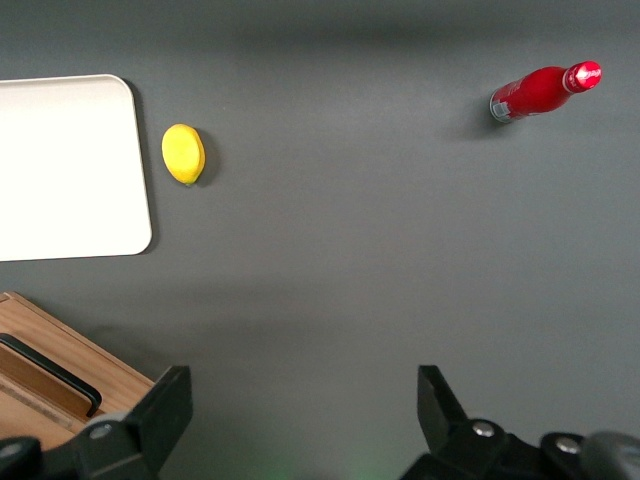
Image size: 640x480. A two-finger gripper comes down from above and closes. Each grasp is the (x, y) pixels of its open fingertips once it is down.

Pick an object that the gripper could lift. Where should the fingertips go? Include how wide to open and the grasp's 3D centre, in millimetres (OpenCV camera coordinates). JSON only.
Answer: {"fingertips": [[559, 60], [570, 106]], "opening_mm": 50, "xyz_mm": [261, -170, 415]}

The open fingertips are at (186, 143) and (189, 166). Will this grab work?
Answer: No

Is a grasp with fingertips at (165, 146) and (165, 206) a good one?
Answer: No

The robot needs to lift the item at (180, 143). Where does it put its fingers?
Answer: [[160, 153], [216, 156]]

